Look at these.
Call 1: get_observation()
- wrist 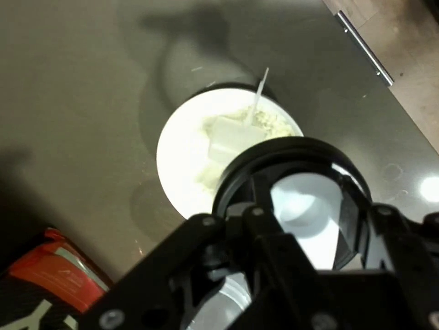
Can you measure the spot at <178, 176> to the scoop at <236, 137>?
The estimated distance from the scoop at <236, 137> to the spot at <178, 176> is 7.7 cm.
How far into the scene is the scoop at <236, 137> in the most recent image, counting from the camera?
The scene depth at the scoop at <236, 137> in the most recent image is 33.8 cm.
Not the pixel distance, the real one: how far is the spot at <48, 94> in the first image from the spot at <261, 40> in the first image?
Between the spot at <48, 94> in the first image and the spot at <261, 40> in the first image, the distance is 27.4 cm.
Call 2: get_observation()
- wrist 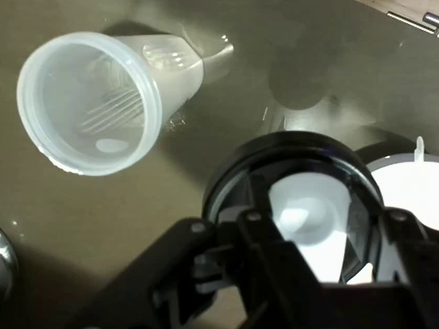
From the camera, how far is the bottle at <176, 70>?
The distance from the camera to the bottle at <176, 70> comes out to 31.1 cm.
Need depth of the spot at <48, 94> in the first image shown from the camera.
Seen from the camera, the spot at <48, 94> in the first image shown lies at a depth of 43.8 cm.
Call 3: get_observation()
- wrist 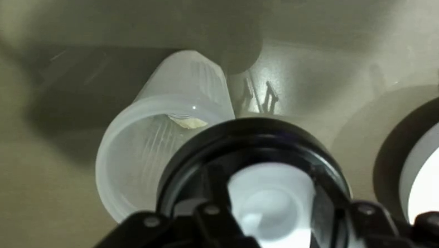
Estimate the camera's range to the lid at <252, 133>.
The camera sees the lid at <252, 133> at a depth of 17.0 cm.
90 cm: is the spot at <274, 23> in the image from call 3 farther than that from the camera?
nope
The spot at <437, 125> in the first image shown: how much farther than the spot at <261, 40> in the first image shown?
Relative to the camera, the spot at <437, 125> in the first image shown is deeper than the spot at <261, 40> in the first image shown by 83.3 cm.
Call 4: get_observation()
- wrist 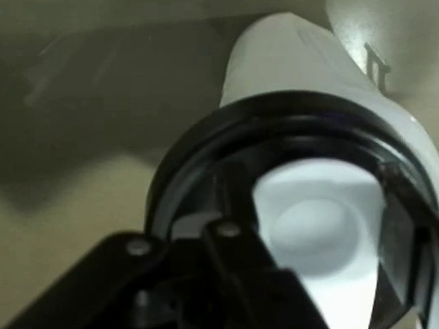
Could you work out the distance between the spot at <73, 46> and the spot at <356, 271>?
The actual distance between the spot at <73, 46> and the spot at <356, 271> is close to 26.7 cm.
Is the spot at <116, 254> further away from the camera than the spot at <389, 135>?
nope
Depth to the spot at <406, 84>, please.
The distance from the camera to the spot at <406, 84> comes out to 38.6 cm.
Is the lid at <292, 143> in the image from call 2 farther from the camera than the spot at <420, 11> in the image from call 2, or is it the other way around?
Comparing the lid at <292, 143> in the image from call 2 with the spot at <420, 11> in the image from call 2, the object at greater depth is the spot at <420, 11> in the image from call 2.
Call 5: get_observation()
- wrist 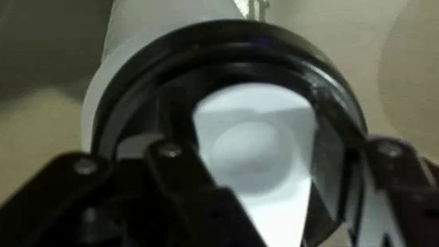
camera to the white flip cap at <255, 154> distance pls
The camera sees the white flip cap at <255, 154> at a depth of 17.5 cm.
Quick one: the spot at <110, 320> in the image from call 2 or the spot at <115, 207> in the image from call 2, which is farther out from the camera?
Of the spot at <115, 207> in the image from call 2 and the spot at <110, 320> in the image from call 2, the camera is farther from the spot at <115, 207> in the image from call 2.
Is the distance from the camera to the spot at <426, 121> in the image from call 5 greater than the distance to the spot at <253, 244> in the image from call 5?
yep
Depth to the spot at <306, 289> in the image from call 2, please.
The scene depth at the spot at <306, 289> in the image from call 2 is 8.4 cm.
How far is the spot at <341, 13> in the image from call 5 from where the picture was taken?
The z-distance from the camera to the spot at <341, 13> in the image from call 5 is 40.5 cm.
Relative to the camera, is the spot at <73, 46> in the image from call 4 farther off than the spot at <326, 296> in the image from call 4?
yep
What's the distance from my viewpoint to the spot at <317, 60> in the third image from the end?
The camera is separated from the spot at <317, 60> in the third image from the end by 39.2 cm.
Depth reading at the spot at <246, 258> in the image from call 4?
The spot at <246, 258> in the image from call 4 has a depth from the camera of 11.8 cm.
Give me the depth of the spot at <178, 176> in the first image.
The camera sees the spot at <178, 176> in the first image at a depth of 36.2 cm.
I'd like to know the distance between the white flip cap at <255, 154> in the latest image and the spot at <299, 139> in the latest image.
As the crow flies, the white flip cap at <255, 154> in the latest image to the spot at <299, 139> in the latest image is 1.3 cm.
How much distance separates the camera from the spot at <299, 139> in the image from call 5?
The camera sees the spot at <299, 139> in the image from call 5 at a depth of 17.5 cm.
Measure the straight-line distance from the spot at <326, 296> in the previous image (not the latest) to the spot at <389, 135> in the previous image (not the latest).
The spot at <389, 135> in the previous image (not the latest) lies at a distance from the spot at <326, 296> in the previous image (not the latest) of about 4.9 cm.
